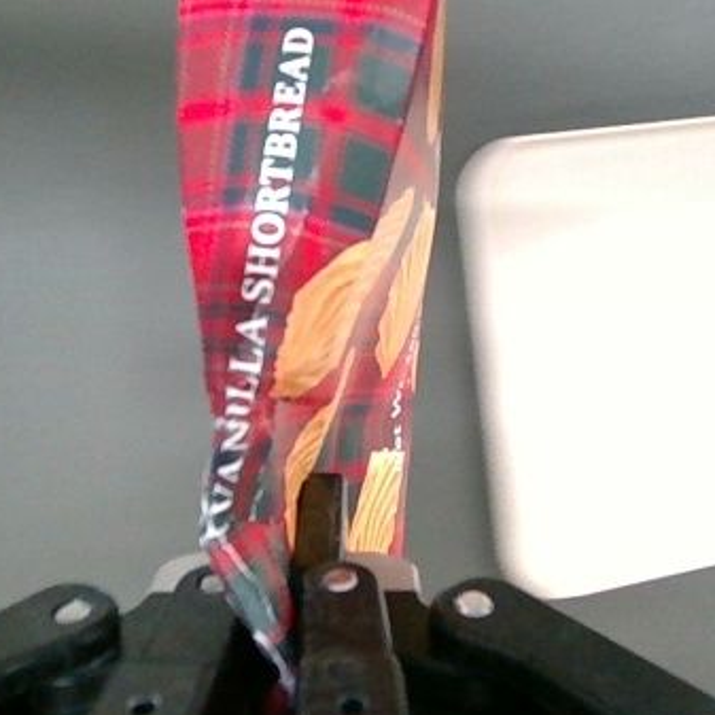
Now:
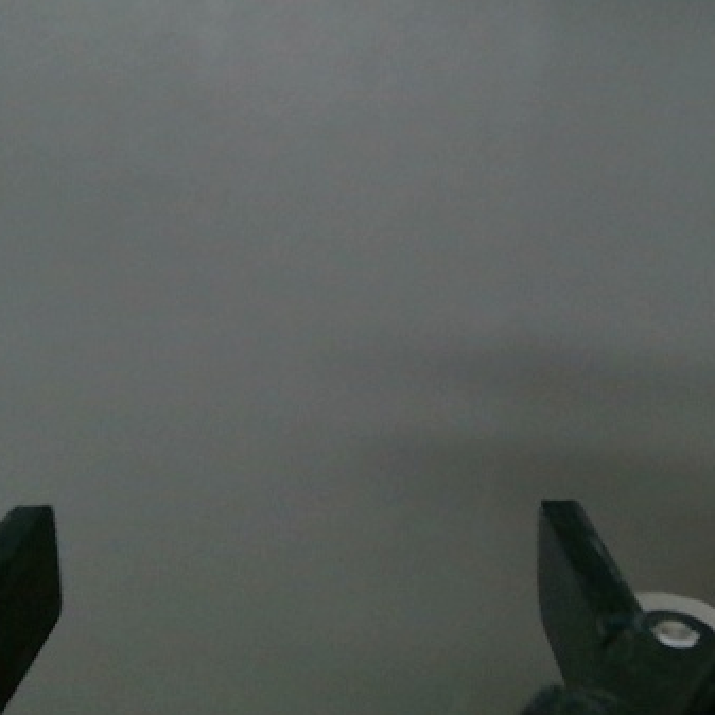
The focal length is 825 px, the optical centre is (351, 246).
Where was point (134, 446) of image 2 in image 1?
out of view
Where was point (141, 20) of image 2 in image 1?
out of view
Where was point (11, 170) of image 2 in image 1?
out of view
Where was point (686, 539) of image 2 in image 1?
out of view
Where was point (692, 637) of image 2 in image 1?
on the gripper
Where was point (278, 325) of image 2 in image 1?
out of view
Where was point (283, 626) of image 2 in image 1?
out of view
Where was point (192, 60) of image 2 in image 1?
out of view
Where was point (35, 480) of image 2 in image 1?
out of view
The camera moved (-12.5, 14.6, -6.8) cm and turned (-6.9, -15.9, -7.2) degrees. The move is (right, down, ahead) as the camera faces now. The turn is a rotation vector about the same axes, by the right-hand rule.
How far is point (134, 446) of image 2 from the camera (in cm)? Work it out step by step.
Match in image 1: out of view, so can't triangulate
Estimated depth ≈ 58.3 cm
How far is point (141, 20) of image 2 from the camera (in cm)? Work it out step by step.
Match in image 1: out of view, so can't triangulate
Estimated depth ≈ 54.7 cm
